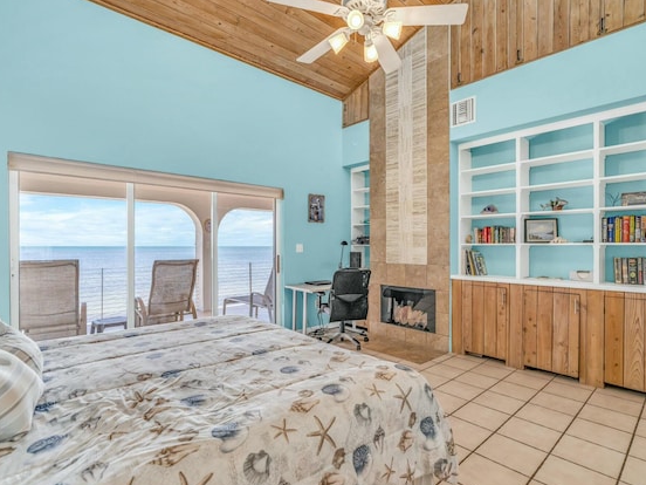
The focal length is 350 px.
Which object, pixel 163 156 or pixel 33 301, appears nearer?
pixel 33 301

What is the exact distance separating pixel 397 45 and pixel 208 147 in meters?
2.65

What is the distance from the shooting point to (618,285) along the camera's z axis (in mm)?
2881

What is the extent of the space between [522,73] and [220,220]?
11.6 ft

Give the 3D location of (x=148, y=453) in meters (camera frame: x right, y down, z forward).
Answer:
(-0.48, 0.58, 0.95)

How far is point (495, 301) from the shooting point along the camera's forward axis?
3.51m

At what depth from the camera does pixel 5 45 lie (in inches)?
111

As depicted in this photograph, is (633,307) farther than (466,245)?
No

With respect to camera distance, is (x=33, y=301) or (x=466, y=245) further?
(x=466, y=245)

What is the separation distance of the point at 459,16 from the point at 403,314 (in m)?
3.18

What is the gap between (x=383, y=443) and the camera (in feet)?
4.34

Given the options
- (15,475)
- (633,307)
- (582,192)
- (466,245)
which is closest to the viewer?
(15,475)

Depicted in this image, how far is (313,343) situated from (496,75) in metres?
3.27

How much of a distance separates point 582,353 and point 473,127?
7.86ft

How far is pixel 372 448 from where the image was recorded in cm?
129

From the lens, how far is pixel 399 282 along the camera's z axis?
430 centimetres

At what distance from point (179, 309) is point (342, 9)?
3.09 m

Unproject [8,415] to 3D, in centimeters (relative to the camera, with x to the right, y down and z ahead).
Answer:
(-95, 52, 107)

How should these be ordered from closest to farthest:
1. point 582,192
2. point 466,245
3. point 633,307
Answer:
point 633,307 < point 582,192 < point 466,245

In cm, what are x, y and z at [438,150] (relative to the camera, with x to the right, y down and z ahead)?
(132, -104, 391)

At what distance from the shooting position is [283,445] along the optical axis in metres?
1.08

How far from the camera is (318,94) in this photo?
4919 mm

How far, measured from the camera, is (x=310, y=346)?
1.96 meters
